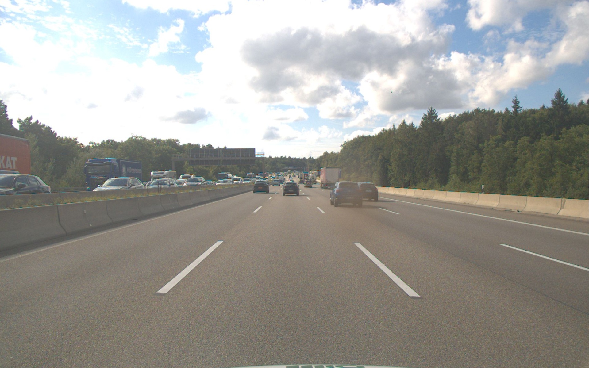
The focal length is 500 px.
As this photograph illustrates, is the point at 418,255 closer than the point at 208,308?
No

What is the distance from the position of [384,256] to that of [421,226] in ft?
24.7

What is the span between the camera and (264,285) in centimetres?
745

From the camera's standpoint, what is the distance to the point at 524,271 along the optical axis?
8.70m

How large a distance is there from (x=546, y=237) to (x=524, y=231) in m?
1.88

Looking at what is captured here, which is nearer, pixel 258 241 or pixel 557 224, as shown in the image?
pixel 258 241

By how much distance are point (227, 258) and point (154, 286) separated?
288 cm

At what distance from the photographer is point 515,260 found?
9.93m

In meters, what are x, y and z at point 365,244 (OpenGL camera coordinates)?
(1.63, -1.49, -12.23)

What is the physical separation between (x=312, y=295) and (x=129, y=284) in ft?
9.03

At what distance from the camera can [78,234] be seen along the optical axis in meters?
13.9

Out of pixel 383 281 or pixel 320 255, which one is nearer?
pixel 383 281

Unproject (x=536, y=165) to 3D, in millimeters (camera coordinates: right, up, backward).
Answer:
(33816, 2157, -70574)

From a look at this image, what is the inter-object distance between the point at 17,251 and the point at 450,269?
29.3 feet

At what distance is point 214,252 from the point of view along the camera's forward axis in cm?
1083

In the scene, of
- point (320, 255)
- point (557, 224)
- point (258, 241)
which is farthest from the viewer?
point (557, 224)

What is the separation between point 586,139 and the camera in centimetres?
7813

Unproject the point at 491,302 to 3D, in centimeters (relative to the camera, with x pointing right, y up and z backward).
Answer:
(248, -150, -639)

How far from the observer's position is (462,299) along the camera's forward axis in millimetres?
6645

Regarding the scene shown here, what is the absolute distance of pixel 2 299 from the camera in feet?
21.0

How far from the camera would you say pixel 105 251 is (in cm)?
1074

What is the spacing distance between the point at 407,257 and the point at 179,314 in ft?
18.7

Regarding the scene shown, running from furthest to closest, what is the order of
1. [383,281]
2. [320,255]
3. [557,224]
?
[557,224], [320,255], [383,281]
